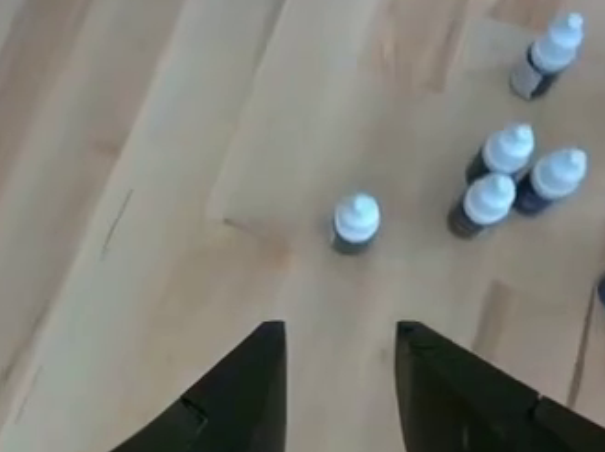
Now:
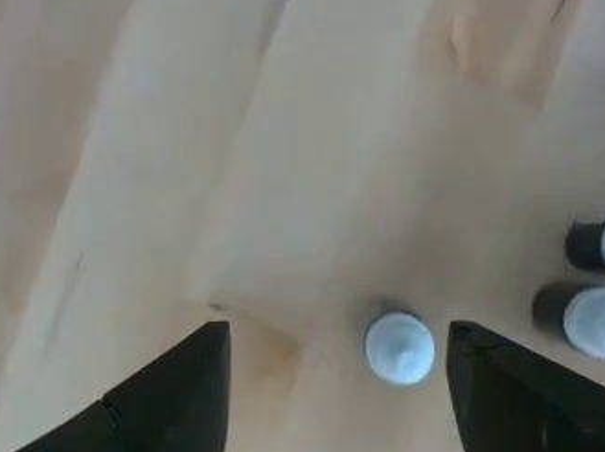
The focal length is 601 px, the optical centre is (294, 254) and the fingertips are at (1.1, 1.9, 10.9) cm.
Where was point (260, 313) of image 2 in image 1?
[260, 225]
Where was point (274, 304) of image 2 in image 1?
[269, 218]
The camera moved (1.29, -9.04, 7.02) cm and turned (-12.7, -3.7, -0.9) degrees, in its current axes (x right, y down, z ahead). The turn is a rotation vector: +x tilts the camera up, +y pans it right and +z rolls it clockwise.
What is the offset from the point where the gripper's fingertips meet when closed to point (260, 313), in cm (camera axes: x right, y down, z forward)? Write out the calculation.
In image 1: (260, 225)
Lens distortion: small
With the camera's turn undone = (260, 225) rotated by (12.7, 3.7, 0.9) degrees = (300, 88)
Parallax in y = 88 - 313 = -225 px
Pixels from centre = 88 - 254 = -166 px
Depth = (focal length · move down - pixels from centre · move ahead) / parallax = (601 · (-9.04) - (-166) · 7.02) / (-225) = (-5433.04 - (-1165.32)) / (-225) = -4267.72 / (-225) = 19.0 cm
Right of the camera = (x - centre x) · depth / focal length = (260 - 294) · 19.0 / 601 = -1.1 cm
Down from the camera = (y - centre y) · depth / focal length = (313 - 254) · 19.0 / 601 = 1.9 cm
Offset = (right, down, depth) - fingertips = (-1.1, 1.9, 19.0) - (1.1, 1.9, 10.9) = (-2.2, 0.0, 8.1) cm
Between the fingers? no
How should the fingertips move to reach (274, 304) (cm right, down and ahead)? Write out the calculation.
In image 1: (269, 218)
Lens distortion: small
With the camera's turn undone = (269, 218) rotated by (12.7, 3.7, 0.9) degrees = (309, 80)
Parallax in y = 80 - 304 = -224 px
Pixels from centre = 80 - 254 = -174 px
Depth = (focal length · move down - pixels from centre · move ahead) / parallax = (601 · (-9.04) - (-174) · 7.02) / (-224) = (-5433.04 - (-1221.48)) / (-224) = -4211.56 / (-224) = 18.8 cm
Right of the camera = (x - centre x) · depth / focal length = (274 - 294) · 18.8 / 601 = -0.6 cm
Down from the camera = (y - centre y) · depth / focal length = (304 - 254) · 18.8 / 601 = 1.6 cm
Offset = (right, down, depth) - fingertips = (-0.6, 1.6, 18.8) - (1.1, 1.9, 10.9) = (-1.7, -0.3, 7.9) cm
Between the fingers? no
